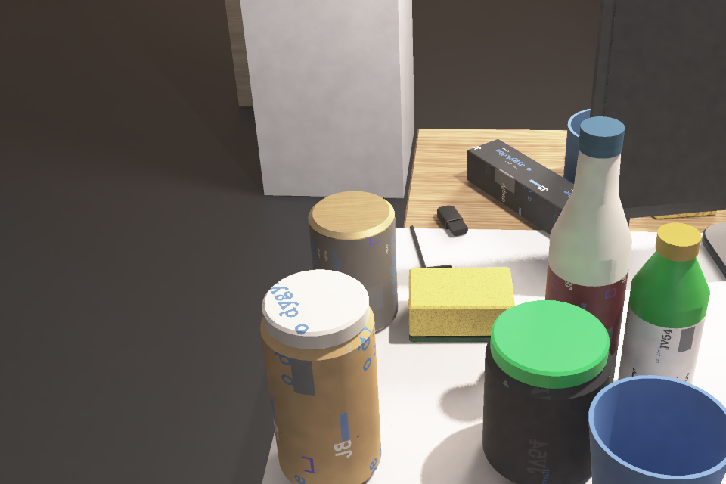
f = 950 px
> The bottle at column 594, row 233 — depth in mm? Digits only.
679
> From the camera, how far is the jar at column 322, row 377 in mm? Digits only.
624
> Out of the point at column 72, row 138 and the hex key at column 420, row 252, which is closer in?
hex key at column 420, row 252
> Farther one, the point at column 467, row 124 or the plug at column 451, row 220?
point at column 467, row 124
> What depth does the camera see the point at column 504, row 302 at in mm? Digits only.
807
> How far does the point at column 58, row 443 sit from the bottle at column 594, row 233 in mm? Digits only.
1266
